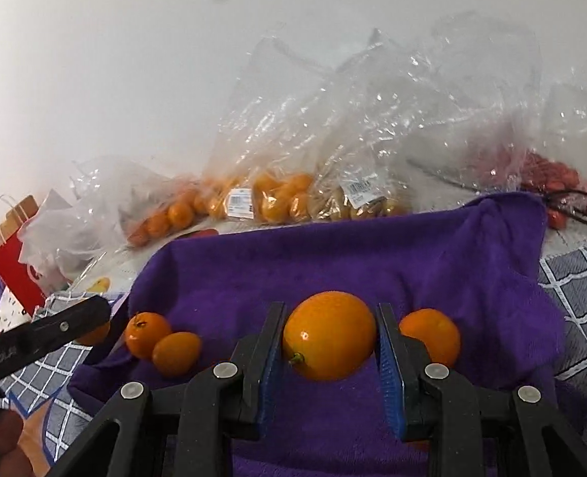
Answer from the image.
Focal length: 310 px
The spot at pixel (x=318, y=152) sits 36 cm from the camera.
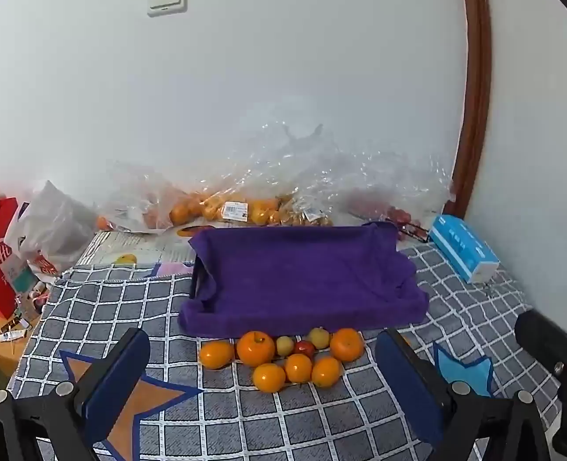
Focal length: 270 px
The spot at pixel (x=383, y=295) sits 39 cm from the camera.
